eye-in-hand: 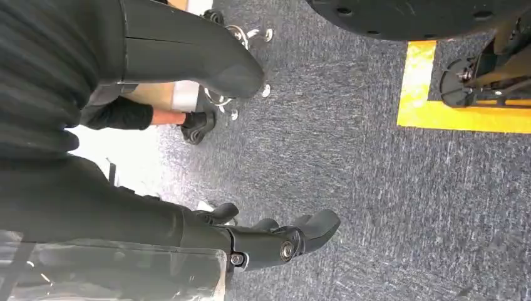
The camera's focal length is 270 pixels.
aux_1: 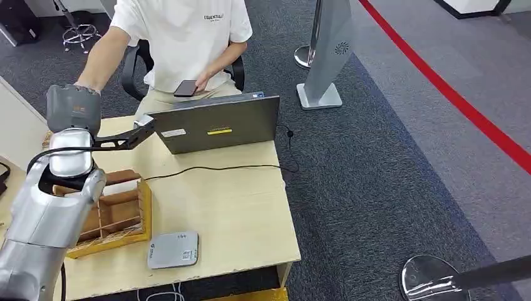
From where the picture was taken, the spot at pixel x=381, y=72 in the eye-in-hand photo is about 73 centimetres away.
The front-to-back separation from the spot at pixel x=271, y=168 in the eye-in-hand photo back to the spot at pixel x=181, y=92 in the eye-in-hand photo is 50 centimetres.
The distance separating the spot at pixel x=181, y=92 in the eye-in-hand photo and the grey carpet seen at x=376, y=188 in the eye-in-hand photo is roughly 120 centimetres.
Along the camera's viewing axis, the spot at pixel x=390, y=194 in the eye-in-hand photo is 69 centimetres out.
